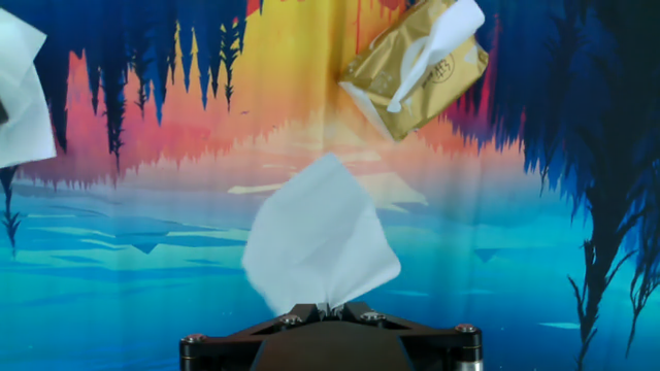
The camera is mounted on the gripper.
**I'd like the distance from the camera to the spot at column 434, row 229. Give it in cm.**
56.2cm

**How much extra distance from the camera does the spot at column 529, row 180 have compared with the spot at column 406, row 116 in cm?**
10.7cm

**Which is farther away in this picture, the spot at column 20, row 274 or the spot at column 589, row 95?**
the spot at column 589, row 95

**Depth estimate for the spot at column 629, row 192, please. Give it in cm.**
60.1cm

**Is the spot at column 438, row 294 less than 100cm from the camera?**
yes

